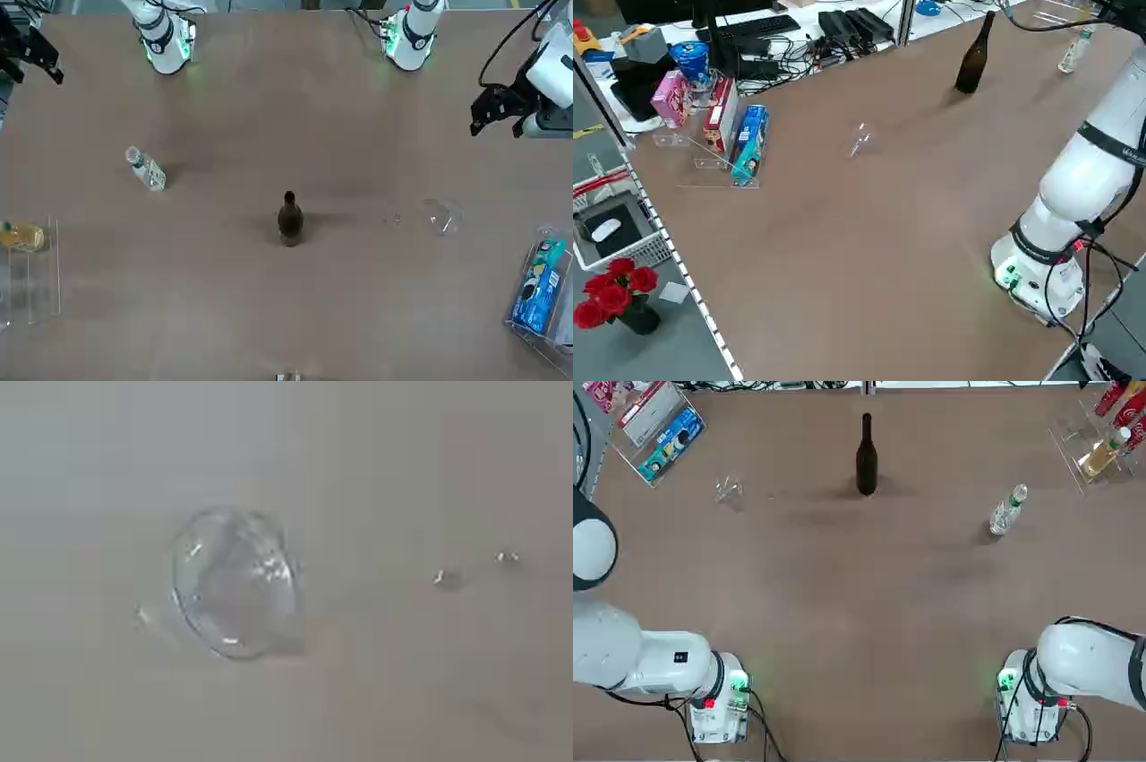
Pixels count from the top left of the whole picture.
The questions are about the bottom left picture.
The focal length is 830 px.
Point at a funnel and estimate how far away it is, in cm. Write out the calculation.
Position in the image: (235, 586)
Opposite edges: (226, 506), (240, 661)
Apparent size = √((240 - 226)² + (661 - 506)²) = 156 px
Real size ≈ 12.1 cm
Distance = focal length · real size / apparent size = 830 · 12.1 / 156 = 64.4 cm
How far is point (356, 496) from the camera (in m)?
0.631
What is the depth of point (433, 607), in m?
0.641
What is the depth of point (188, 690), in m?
0.650
